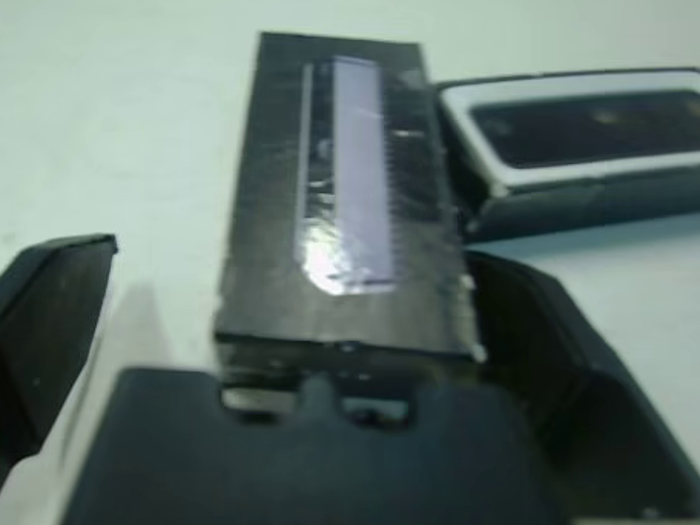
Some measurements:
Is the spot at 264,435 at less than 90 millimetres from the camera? Yep
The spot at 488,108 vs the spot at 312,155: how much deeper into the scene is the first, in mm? 35
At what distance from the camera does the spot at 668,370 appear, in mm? 131
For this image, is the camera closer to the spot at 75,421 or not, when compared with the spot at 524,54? Yep
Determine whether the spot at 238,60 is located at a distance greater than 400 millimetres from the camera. Nope
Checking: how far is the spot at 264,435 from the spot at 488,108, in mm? 135
